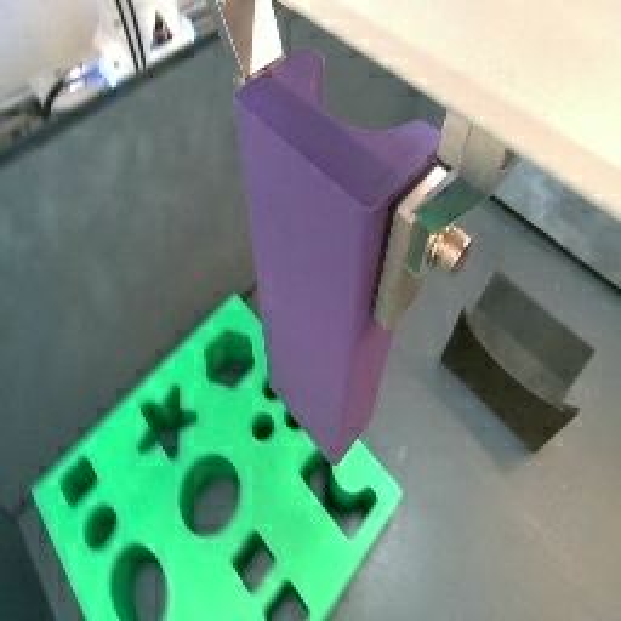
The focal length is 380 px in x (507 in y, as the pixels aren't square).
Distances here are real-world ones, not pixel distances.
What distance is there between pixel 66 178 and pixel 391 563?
0.416 meters

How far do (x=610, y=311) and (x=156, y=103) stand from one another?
57.3 cm

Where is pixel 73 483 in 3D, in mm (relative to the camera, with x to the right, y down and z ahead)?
(-209, 117, 343)

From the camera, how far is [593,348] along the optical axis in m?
0.406

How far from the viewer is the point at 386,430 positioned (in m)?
0.405

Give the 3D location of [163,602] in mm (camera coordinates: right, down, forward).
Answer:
(-123, 192, 332)

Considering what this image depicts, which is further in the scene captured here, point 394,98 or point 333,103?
point 394,98

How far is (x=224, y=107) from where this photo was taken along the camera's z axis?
446mm

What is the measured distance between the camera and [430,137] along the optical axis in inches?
4.58

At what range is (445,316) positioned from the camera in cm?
46.9

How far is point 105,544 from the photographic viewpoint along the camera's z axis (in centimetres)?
33.4

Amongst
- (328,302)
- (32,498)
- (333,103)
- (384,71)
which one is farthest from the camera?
(384,71)

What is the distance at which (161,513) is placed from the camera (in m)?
0.319

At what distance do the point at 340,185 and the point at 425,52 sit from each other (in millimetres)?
38

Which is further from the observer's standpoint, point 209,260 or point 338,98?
point 338,98

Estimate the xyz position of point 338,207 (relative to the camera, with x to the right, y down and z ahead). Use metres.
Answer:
(0.010, -0.024, 0.113)

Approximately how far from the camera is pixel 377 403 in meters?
0.418

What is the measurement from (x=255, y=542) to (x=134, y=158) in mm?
313

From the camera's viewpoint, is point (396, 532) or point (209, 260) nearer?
point (396, 532)

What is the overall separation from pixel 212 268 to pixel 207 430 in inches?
6.21

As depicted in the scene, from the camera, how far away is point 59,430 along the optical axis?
378 mm

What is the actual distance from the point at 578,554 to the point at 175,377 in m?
0.402

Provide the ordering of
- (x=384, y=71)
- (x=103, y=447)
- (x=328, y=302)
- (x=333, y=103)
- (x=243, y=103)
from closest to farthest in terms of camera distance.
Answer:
1. (x=243, y=103)
2. (x=328, y=302)
3. (x=103, y=447)
4. (x=333, y=103)
5. (x=384, y=71)
